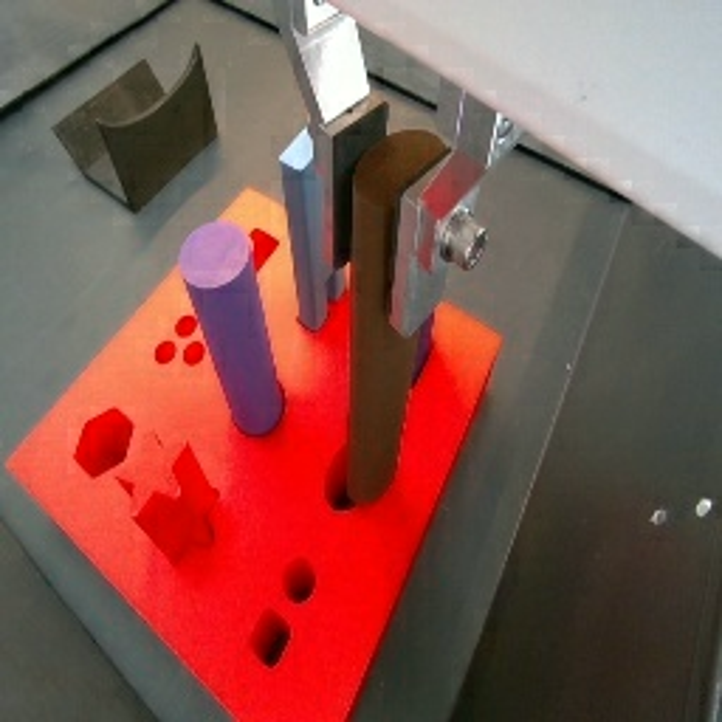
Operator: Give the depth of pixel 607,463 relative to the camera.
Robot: 0.239 meters
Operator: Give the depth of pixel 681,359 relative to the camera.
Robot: 0.223 meters
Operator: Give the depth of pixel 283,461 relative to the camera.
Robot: 0.266 meters
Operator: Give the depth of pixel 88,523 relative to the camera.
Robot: 0.249 meters
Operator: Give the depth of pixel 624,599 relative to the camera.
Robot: 0.174 meters
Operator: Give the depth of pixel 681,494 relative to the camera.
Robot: 0.175 meters
